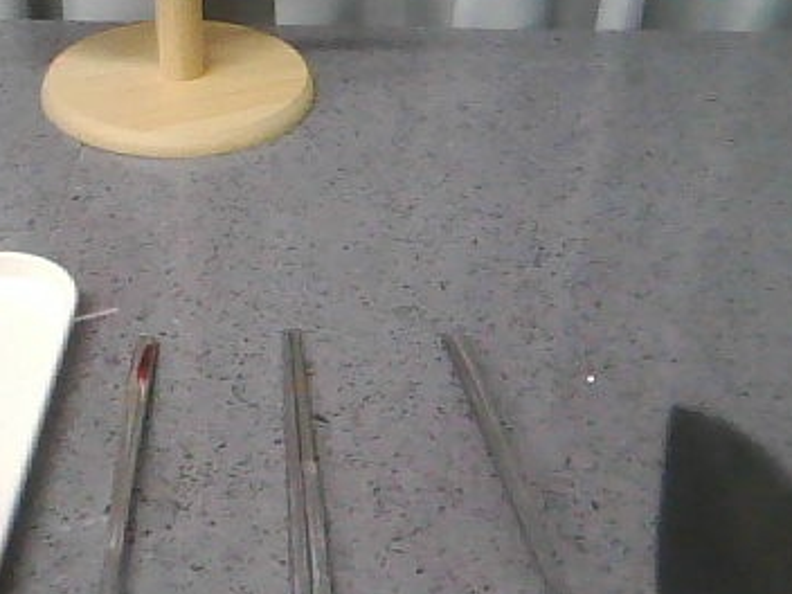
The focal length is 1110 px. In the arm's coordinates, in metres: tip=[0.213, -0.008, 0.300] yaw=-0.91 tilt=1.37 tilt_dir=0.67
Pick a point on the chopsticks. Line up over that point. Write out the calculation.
Chopsticks: at (313, 568)
Going straight down, the gripper lands: below the picture
Gap right in the picture ≈ -0.011 m
Gap up in the picture ≈ 0.158 m
Picture right, in the arm's axes = (cos(yaw), sin(yaw)) = (cos(-0.91), sin(-0.91)) = (0.614, -0.790)
Picture up, in the arm's axes = (-sin(yaw), cos(yaw)) = (0.790, 0.614)
Move = gap right · picture right + gap up · picture up = -0.011 · (0.614, -0.790) + 0.158 · (0.790, 0.614) = (0.118, 0.106) m
Goal = tip + move = (0.213, -0.008) + (0.118, 0.106) = (0.331, 0.098) m
Distance to move = √(0.118² + 0.106²) = 0.159 m
Lined up already (within 0.02 m)? 0.159 ≥ 0.02, so no
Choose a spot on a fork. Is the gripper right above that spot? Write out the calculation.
Fork: at (111, 581)
Going straight down, the gripper lands: below the picture
Gap right in the picture ≈ -0.074 m
Gap up in the picture ≈ 0.151 m
Picture right, in the arm's axes = (cos(yaw), sin(yaw)) = (cos(-0.91), sin(-0.91)) = (0.614, -0.790)
Picture up, in the arm's axes = (-sin(yaw), cos(yaw)) = (0.790, 0.614)
Move = gap right · picture right + gap up · picture up = -0.074 · (0.614, -0.790) + 0.151 · (0.790, 0.614) = (0.074, 0.151) m
Goal = tip + move = (0.213, -0.008) + (0.074, 0.151) = (0.287, 0.143) m
Distance to move = √(0.074² + 0.151²) = 0.168 m
Lined up (within 0.02 m)? 0.168 ≥ 0.02, so no
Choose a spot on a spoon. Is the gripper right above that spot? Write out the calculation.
Spoon: at (545, 561)
Going straight down, the gripper lands: below the picture
Gap right in the picture ≈ 0.062 m
Gap up in the picture ≈ 0.162 m
Picture right, in the arm's axes = (cos(yaw), sin(yaw)) = (cos(-0.91), sin(-0.91)) = (0.614, -0.790)
Picture up, in the arm's axes = (-sin(yaw), cos(yaw)) = (0.790, 0.614)
Move = gap right · picture right + gap up · picture up = 0.062 · (0.614, -0.790) + 0.162 · (0.790, 0.614) = (0.166, 0.050) m
Goal = tip + move = (0.213, -0.008) + (0.166, 0.050) = (0.379, 0.042) m
Distance to move = √(0.166² + 0.050²) = 0.173 m
Lined up (within 0.02 m)? 0.173 ≥ 0.02, so no
